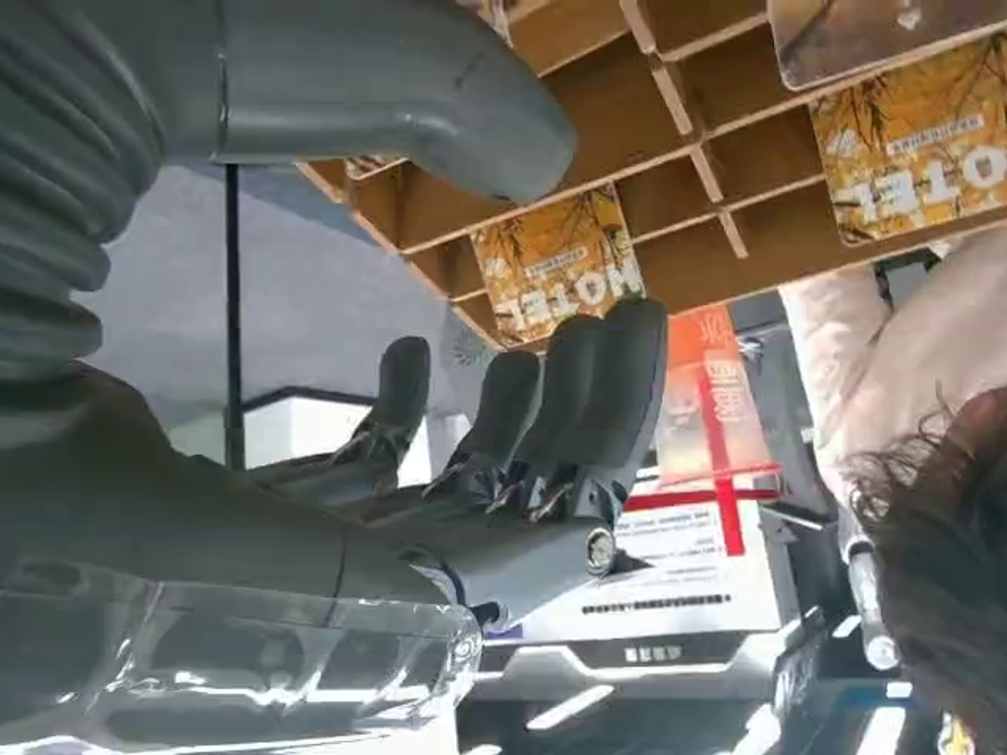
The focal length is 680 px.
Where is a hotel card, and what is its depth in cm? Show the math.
Location: (557, 261)
Opposite edges: (487, 290), (632, 242)
Size in the image = sqrt((632 - 487)**2 + (290 - 242)**2) = 153 px
Actual size ~ 5.4 cm
Distance = focal length * actual size / size in the image = 680 * 5.4 / 153 = 24.0 cm
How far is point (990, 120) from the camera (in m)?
0.177
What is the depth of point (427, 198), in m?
0.227
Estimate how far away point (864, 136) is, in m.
0.187
